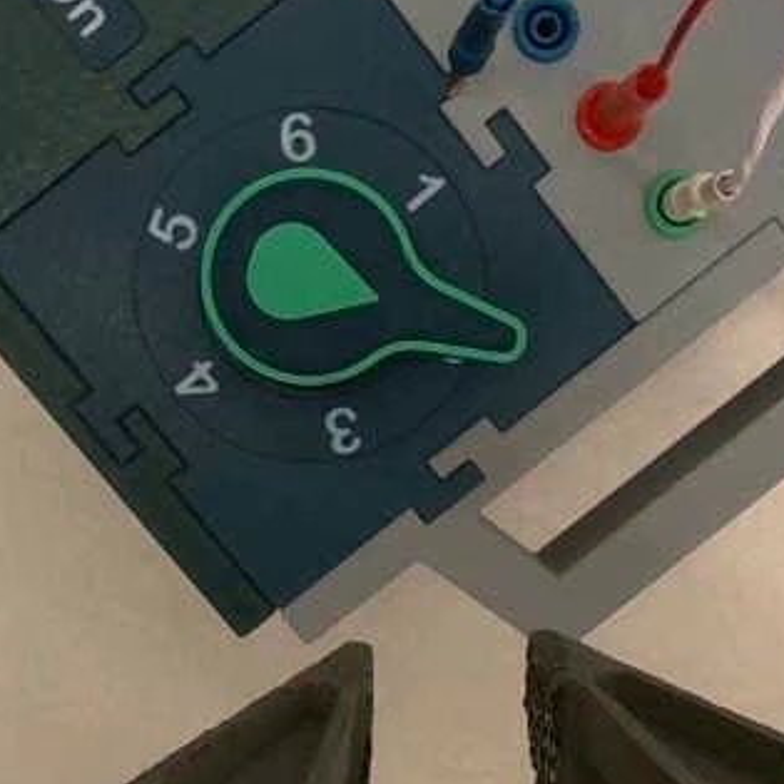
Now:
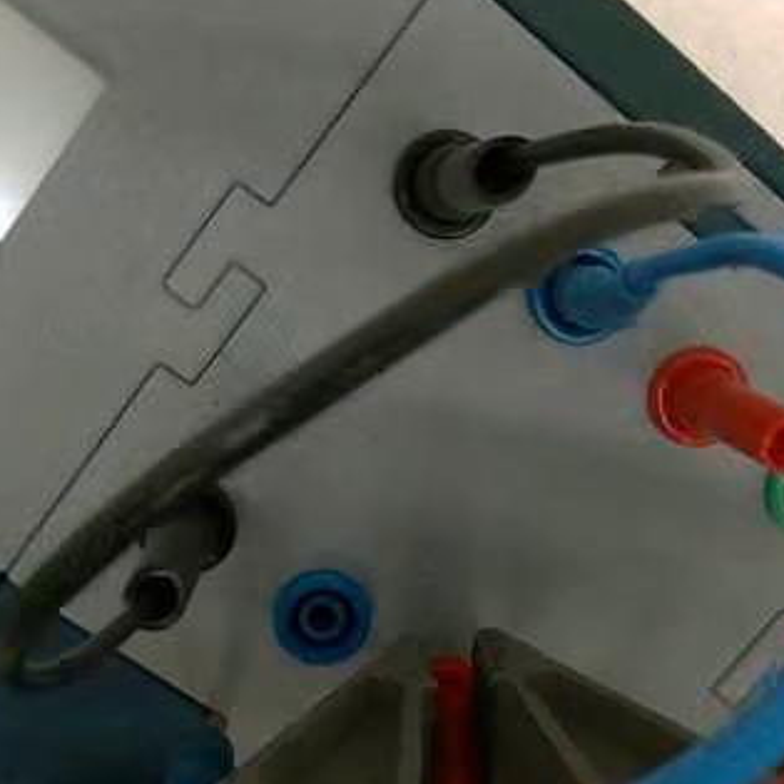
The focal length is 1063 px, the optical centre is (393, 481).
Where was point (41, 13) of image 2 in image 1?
out of view
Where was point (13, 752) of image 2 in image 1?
[311, 75]
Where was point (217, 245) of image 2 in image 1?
out of view
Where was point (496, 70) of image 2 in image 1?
out of view
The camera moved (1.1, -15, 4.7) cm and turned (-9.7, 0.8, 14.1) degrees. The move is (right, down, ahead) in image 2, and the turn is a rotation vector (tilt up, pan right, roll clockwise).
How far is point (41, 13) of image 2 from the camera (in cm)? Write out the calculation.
Same point in image 1: out of view, so can't triangulate
Estimated depth ≈ 12.8 cm
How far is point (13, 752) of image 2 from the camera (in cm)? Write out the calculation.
Same point in image 1: (311, 75)
Lens distortion: small
With the camera's turn undone = (311, 75) rotated by (9.7, -0.8, -14.1) degrees = (161, -109)
Disparity in y = -109 - 752 = -861 px
Pixels from centre = -109 - 481 = -590 px
Depth = (focal length * move down - pixels from centre * move ahead) / disparity = (1063 * (-15) - (-590) * 4.7) / (-861) = (-15945 - (-2773)) / (-861) = -13172 / (-861) = 15.3 cm
